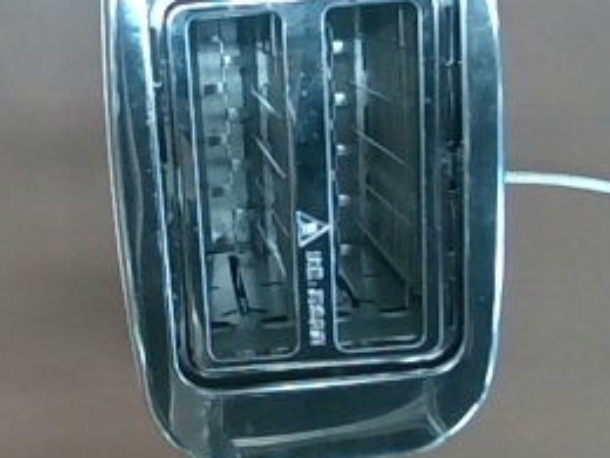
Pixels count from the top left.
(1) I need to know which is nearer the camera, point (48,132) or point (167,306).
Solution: point (167,306)
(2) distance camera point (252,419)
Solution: 15.2 inches
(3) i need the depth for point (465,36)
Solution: 14.1 inches
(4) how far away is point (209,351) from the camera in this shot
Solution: 14.9 inches
